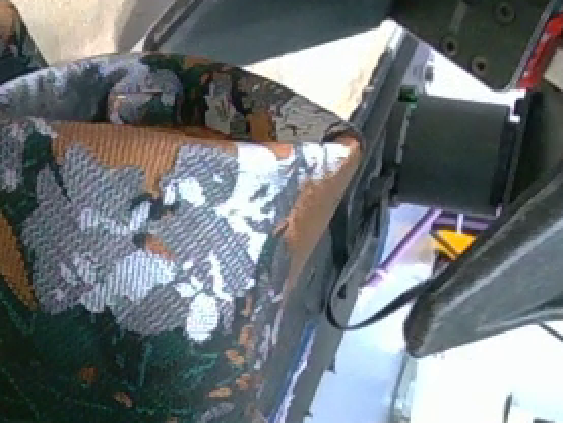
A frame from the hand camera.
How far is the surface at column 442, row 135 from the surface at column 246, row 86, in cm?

around 38.0 cm

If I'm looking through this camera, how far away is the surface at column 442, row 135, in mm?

around 489 mm

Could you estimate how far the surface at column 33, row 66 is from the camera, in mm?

around 145 mm

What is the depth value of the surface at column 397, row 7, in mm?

around 233 mm

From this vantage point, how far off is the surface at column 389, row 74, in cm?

around 51.4 cm

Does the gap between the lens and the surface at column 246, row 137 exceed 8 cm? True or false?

true

